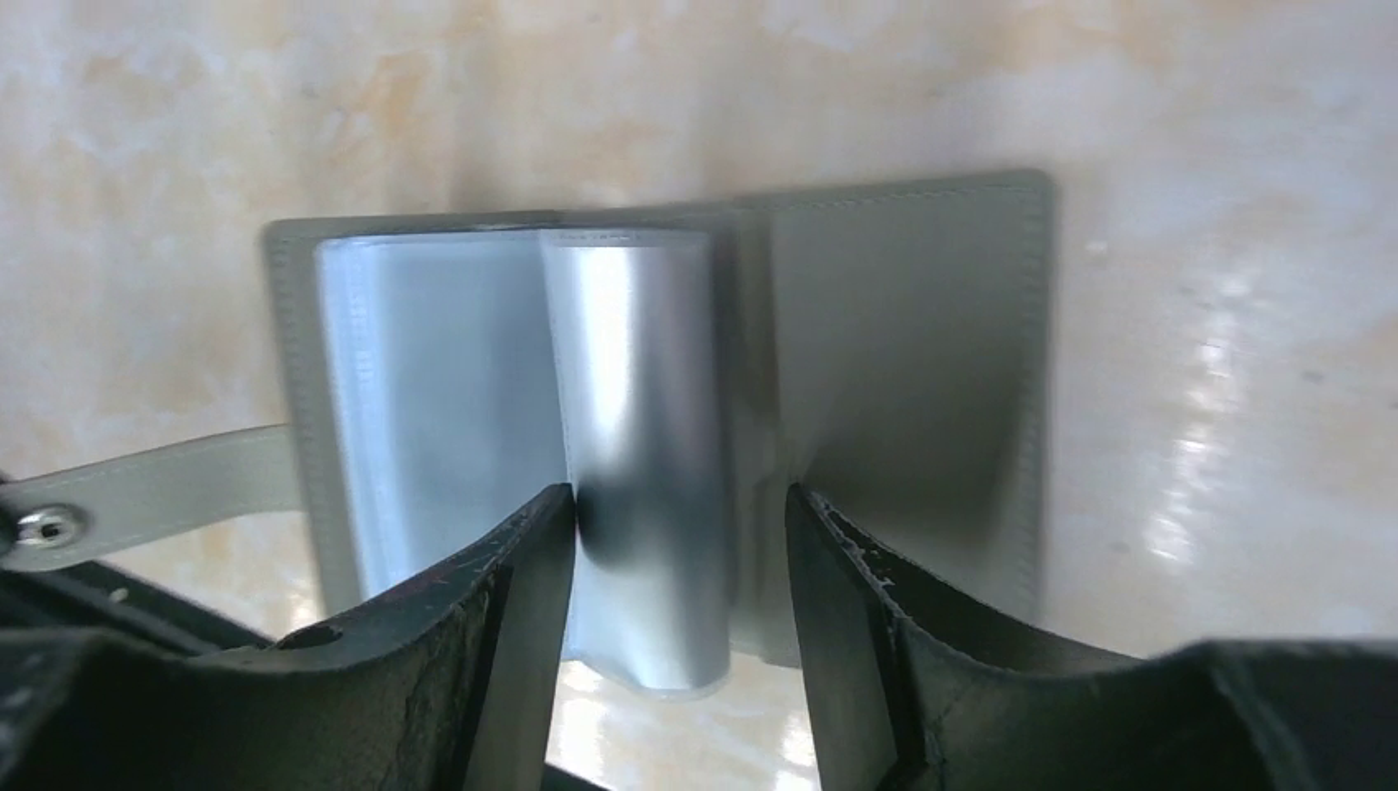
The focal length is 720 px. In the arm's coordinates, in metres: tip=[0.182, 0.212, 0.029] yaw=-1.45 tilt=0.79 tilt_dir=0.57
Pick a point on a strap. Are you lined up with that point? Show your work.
Strap: at (129, 501)
Where the gripper would land, going straight down: (680, 498)
Gap right in the picture ≈ -0.102 m
Gap up in the picture ≈ -0.001 m
Picture right, in the arm's axes = (cos(yaw), sin(yaw)) = (cos(-1.45), sin(-1.45)) = (0.121, -0.993)
Picture up, in the arm's axes = (-sin(yaw), cos(yaw)) = (0.993, 0.121)
Move = gap right * picture right + gap up * picture up = -0.102 * (0.121, -0.993) + (-0.001) * (0.993, 0.121) = (-0.013, 0.101) m
New position = tip + move = (0.182, 0.212) + (-0.013, 0.101) = (0.169, 0.313) m
Length of the move = sqrt((-0.013)^2 + 0.101^2) = 0.102 m
Lined up (within 0.02 m)? 0.102 >= 0.02, so no
